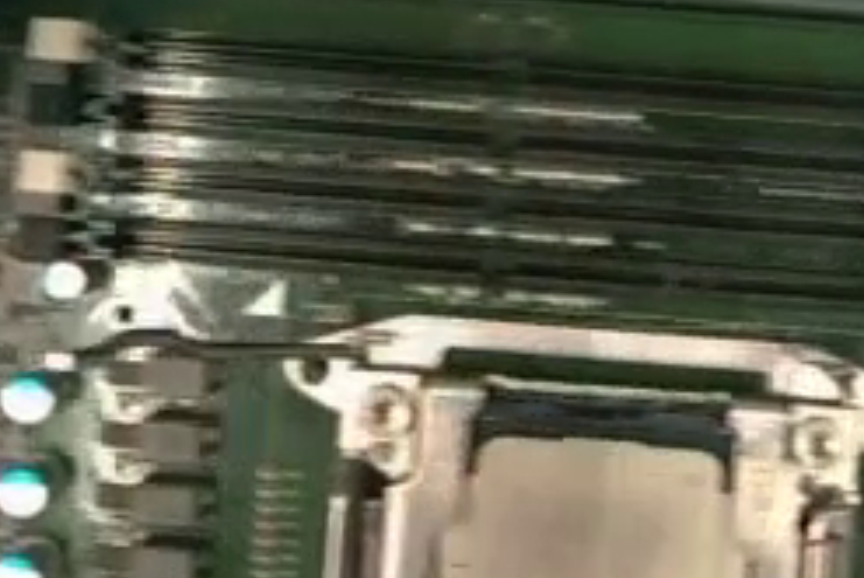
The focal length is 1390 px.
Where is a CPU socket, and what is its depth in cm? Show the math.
Pixel: (526, 467)
Edges: (328, 536), (848, 575)
Apparent size = √((848 − 328)² + (575 − 536)²) = 521 px
True size ≈ 8.5 cm
Distance = focal length × true size / apparent size = 1390 × 8.5 / 521 = 22.7 cm
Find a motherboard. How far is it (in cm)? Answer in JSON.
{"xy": [131, 366], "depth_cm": 23.1}
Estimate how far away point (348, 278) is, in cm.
23.1
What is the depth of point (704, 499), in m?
0.223
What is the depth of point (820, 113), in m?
0.229
